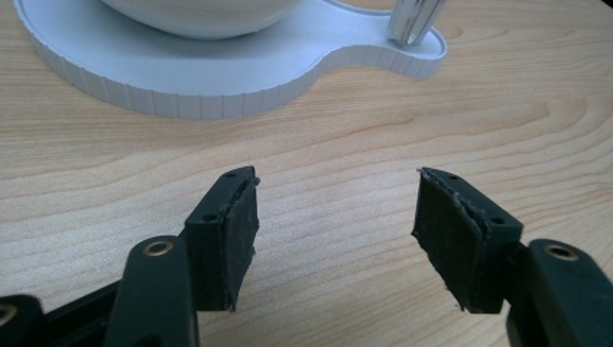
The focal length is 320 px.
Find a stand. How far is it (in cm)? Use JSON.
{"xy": [181, 80], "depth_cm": 14.6}
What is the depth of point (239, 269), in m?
0.082
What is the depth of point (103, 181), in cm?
12.4
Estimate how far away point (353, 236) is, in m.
0.137
